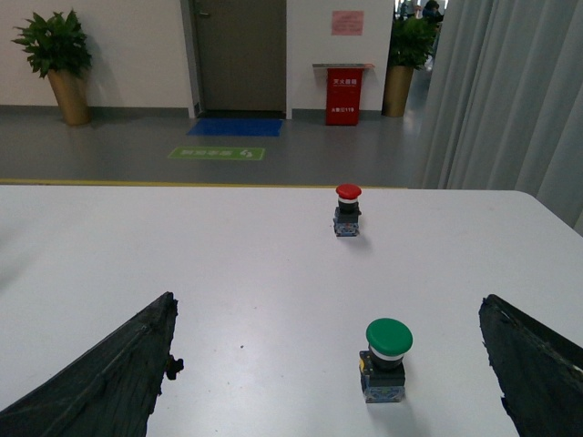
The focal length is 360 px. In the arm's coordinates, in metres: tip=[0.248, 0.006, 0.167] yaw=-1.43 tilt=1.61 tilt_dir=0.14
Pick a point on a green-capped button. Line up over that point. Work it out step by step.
Green-capped button: pixel (388, 360)
Where the gripper would land: below the image
Gap right in the image: about 0.063 m
Gap up in the image: about 0.127 m
Image right, in the arm's axes = (cos(yaw), sin(yaw)) = (cos(-1.43), sin(-1.43)) = (0.140, -0.990)
Image up, in the arm's axes = (-sin(yaw), cos(yaw)) = (0.990, 0.140)
Move = gap right * image right + gap up * image up = 0.063 * (0.140, -0.990) + 0.127 * (0.990, 0.140) = (0.135, -0.045) m
Goal = tip + move = (0.248, 0.006) + (0.135, -0.045) = (0.383, -0.039) m
Length of the move = sqrt(0.135^2 + (-0.045)^2) = 0.142 m
Lined up before moving (within 0.02 m)? 0.142 >= 0.02, so no
